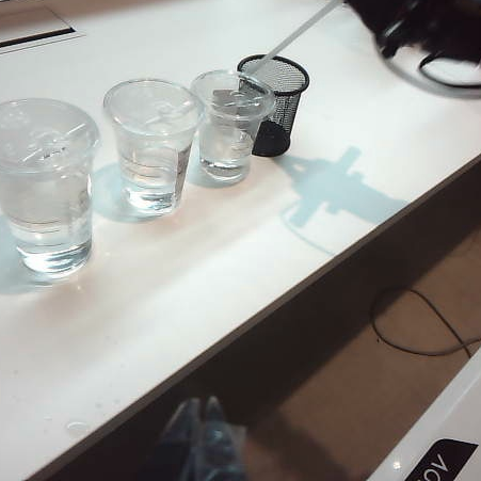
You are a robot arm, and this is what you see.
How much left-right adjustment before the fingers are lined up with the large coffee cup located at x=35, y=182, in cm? Something like 15.3 centimetres left.
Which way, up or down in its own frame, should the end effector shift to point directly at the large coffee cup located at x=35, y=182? Move down.
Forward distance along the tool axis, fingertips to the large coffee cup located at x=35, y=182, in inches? That'd be 10.5 inches.
